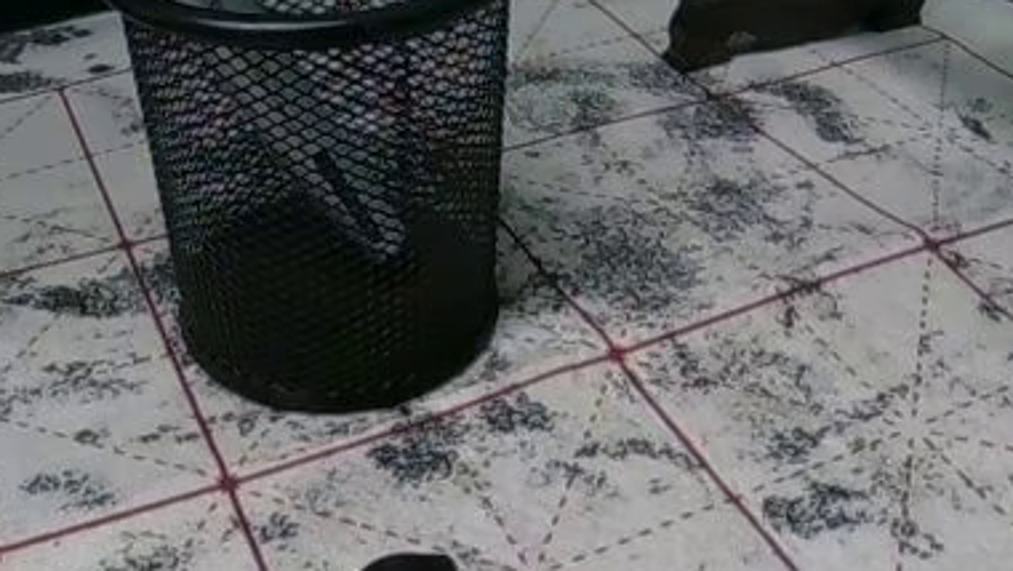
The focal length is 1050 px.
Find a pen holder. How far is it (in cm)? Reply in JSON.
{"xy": [323, 129], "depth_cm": 20.2}
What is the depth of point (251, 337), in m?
0.244
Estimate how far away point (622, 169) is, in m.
0.325
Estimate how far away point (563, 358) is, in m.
0.265
